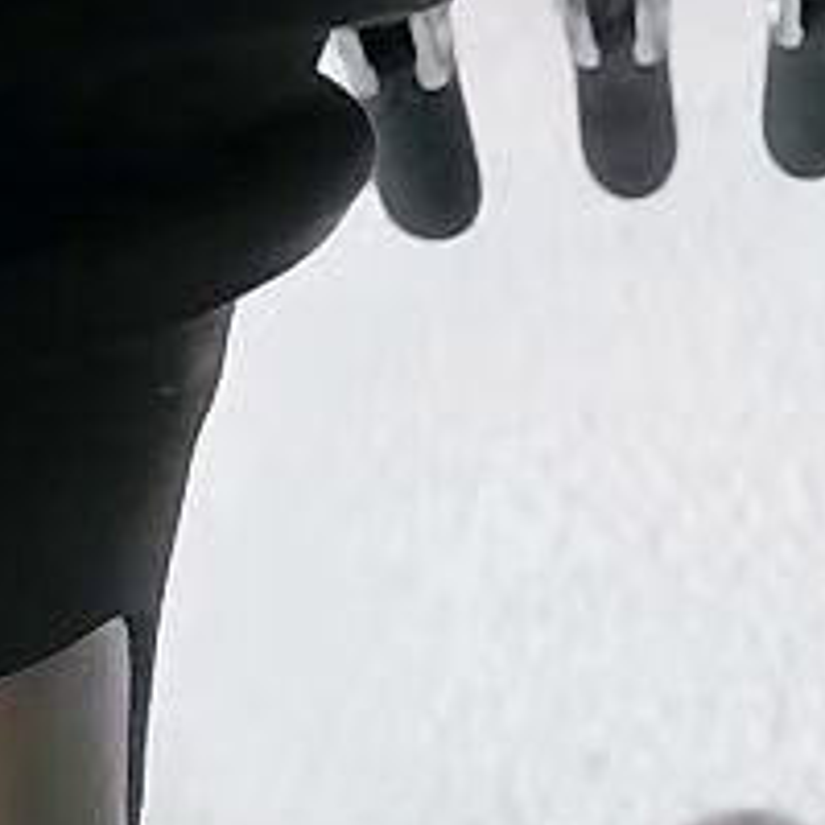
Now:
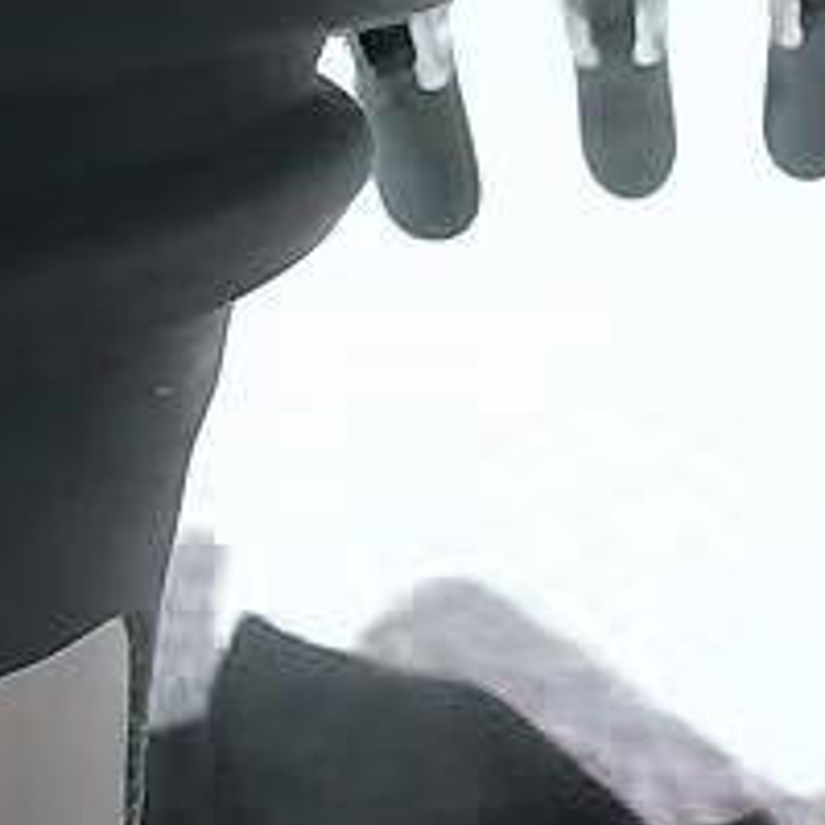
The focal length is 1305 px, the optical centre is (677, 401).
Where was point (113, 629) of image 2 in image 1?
on the gripper
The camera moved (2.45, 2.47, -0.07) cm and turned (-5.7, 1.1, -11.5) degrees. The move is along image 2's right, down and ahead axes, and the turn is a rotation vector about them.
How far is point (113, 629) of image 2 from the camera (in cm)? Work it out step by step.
Same point in image 1: it moves with the camera, so can't triangulate
Depth by eye ≈ 6.4 cm
